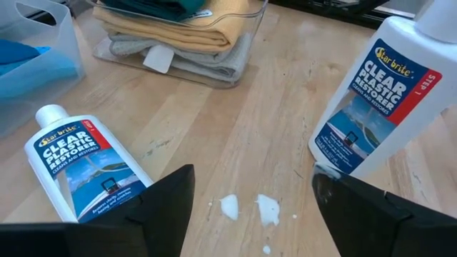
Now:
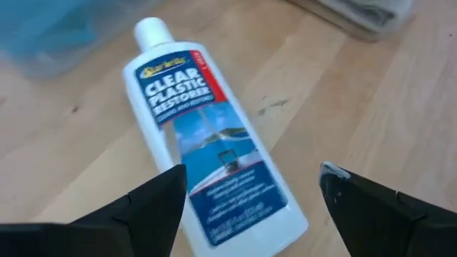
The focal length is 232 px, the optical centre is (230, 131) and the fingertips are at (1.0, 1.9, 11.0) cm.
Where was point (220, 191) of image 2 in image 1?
[103, 207]
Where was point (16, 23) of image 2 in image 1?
out of view
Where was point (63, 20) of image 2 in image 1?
out of view
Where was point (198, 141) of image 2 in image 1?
[85, 178]
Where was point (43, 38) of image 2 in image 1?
out of view
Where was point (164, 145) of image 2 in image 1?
[58, 188]
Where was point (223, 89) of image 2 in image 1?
[108, 140]
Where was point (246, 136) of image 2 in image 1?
[126, 167]
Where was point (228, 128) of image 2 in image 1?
[109, 165]
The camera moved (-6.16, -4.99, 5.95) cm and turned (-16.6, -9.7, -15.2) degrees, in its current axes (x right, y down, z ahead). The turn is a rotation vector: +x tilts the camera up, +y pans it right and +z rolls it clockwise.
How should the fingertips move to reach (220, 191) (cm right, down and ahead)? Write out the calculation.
In image 1: (103, 207)
Lens distortion: small
With the camera's turn undone = (103, 207) rotated by (16.6, 9.7, 15.2) degrees = (148, 108)
Shift in y = 108 − 191 = -83 px
Pixels from centre = 108 − 131 = -23 px
Depth = (focal length × move down − pixels from centre × move ahead) / shift = (232 × (-4.99) − (-23) × 5.95) / (-83) = (-1157.68 − (-136.85)) / (-83) = -1020.83 / (-83) = 12.3 cm
Right of the camera = (x − centre x) × depth / focal length = (220 − 230) × 12.3 / 232 = -0.5 cm
Down from the camera = (y − centre y) × depth / focal length = (191 − 131) × 12.3 / 232 = 3.2 cm
Offset = (right, down, depth) − fingertips = (-0.5, 3.2, 12.3) − (1.0, 1.9, 11.0) = (-1.5, 1.3, 1.3) cm
Between the fingers? maybe
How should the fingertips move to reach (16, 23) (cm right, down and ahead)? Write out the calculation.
In image 1: out of view, so can't triangulate
Estimated depth ≈ 14.7 cm
Right of the camera ≈ -13.7 cm
Down from the camera ≈ -6.9 cm
Offset = (right, down, depth) − fingertips = (-13.7, -6.9, 14.7) − (1.0, 1.9, 11.0) = (-14.7, -8.8, 3.7) cm
Between the fingers? no
